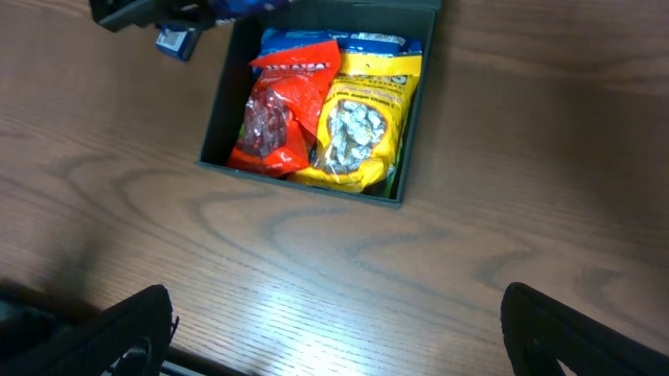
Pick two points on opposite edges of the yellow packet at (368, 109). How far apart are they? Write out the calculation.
Actual size ≈ 14.3 cm
Opposite edges: (334, 188), (391, 57)
Size in the image = sqrt((391 - 334)^2 + (188 - 57)^2) = 143 px
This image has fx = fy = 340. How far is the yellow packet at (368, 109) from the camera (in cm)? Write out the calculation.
Depth = focal length * actual size / size in the image = 340 * 14.3 / 143 = 34.0 cm
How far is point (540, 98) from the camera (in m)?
0.354
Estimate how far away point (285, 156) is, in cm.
32.6
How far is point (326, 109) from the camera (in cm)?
33.7
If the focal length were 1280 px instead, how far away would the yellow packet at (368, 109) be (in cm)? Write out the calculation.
Depth = focal length * actual size / size in the image = 1280 * 14.3 / 143 = 128.0 cm
